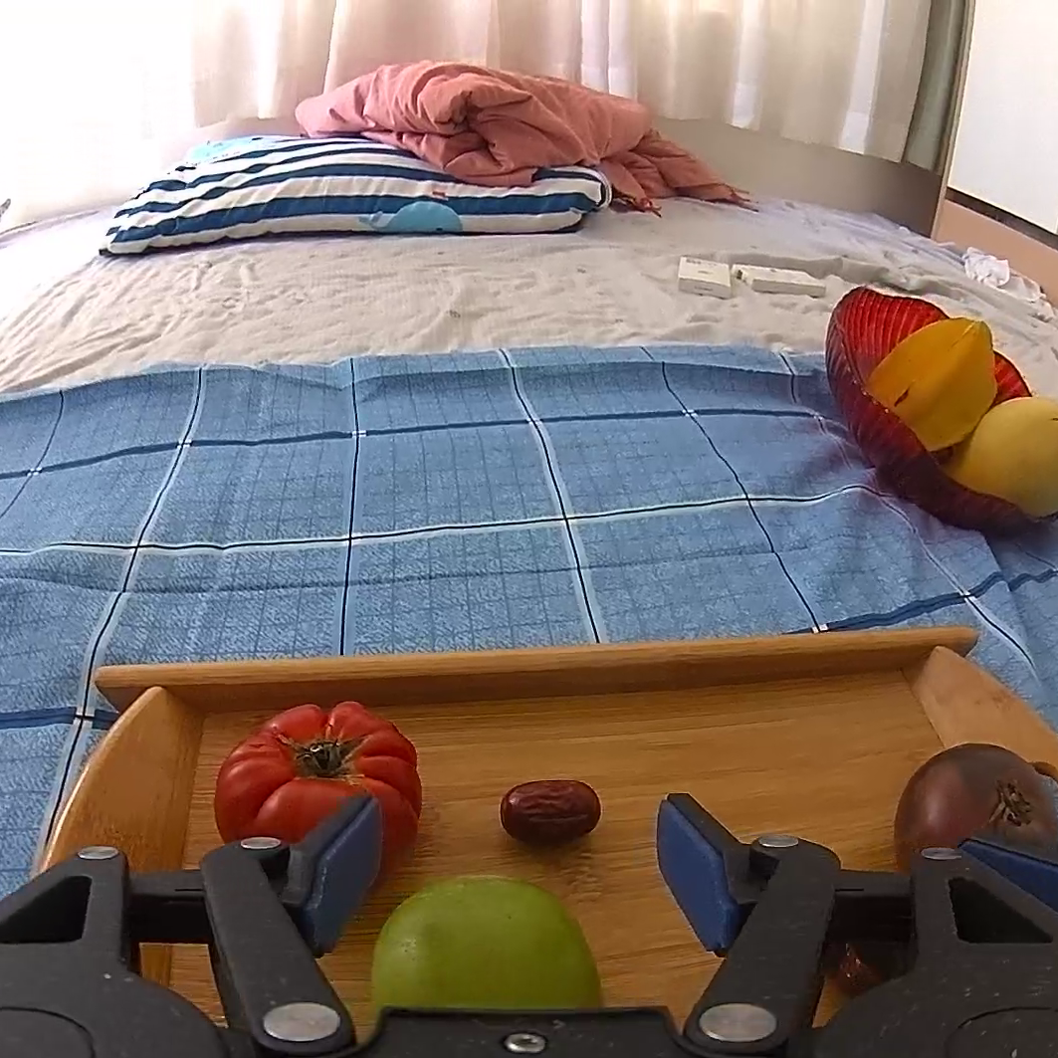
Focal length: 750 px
Splitting the image down the middle and listing items per half, on which half's list, left or right, does the red tomato at 304,761 appear?
(A) left (B) right
(A)
Which way, right or left in the camera's view, would the brown date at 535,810 move if kicked on the side turned toward the red tomato at 304,761?
(A) left (B) right
(B)
